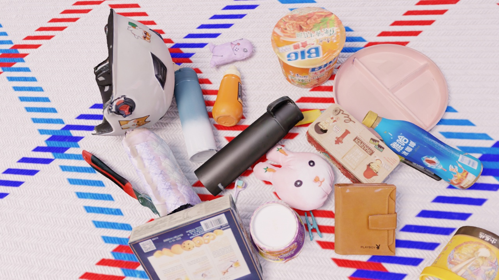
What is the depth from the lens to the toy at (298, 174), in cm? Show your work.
Edges: (268, 151), (324, 202)
Actual size across the view ≈ 15.0 cm
Size in pixels = sqrt((324 - 268)^2 + (202 - 151)^2) = 76 px
Focal length ≈ 360 px
Depth = focal length * actual size / size in pixels = 360 * 15.0 / 76 = 71.1 cm
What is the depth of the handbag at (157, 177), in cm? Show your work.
Edges: (135, 128), (179, 207)
Actual size across the view ≈ 17.8 cm
Size in pixels = sqrt((179 - 135)^2 + (207 - 128)^2) = 90 px
Depth = focal length * actual size / size in pixels = 360 * 17.8 / 90 = 71.2 cm
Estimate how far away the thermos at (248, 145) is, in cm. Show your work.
Edges: (204, 185), (295, 103)
Actual size across the view ≈ 24.8 cm
Size in pixels = sqrt((295 - 204)^2 + (185 - 103)^2) = 122 px
Depth = focal length * actual size / size in pixels = 360 * 24.8 / 122 = 73.2 cm
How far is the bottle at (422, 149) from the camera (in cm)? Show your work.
Edges: (365, 116), (477, 179)
Actual size across the view ≈ 24.0 cm
Size in pixels = sqrt((477 - 365)^2 + (179 - 116)^2) = 129 px
Depth = focal length * actual size / size in pixels = 360 * 24.0 / 129 = 67.0 cm
